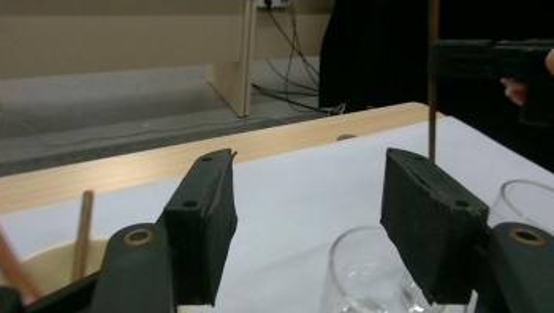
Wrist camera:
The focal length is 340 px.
Prompt: From the camera's viewpoint, is the spot at pixel (x=220, y=7) closer in than the spot at pixel (x=200, y=283)? True or false?
Response: False.

Prompt: From the camera's viewpoint, is the spot at pixel (x=285, y=165) closer in than the spot at pixel (x=189, y=211)? True or false?
Response: False.

Prompt: From the camera's viewpoint, is the spot at pixel (x=311, y=256) closer in than the spot at pixel (x=13, y=275)? True or false?
Response: False.

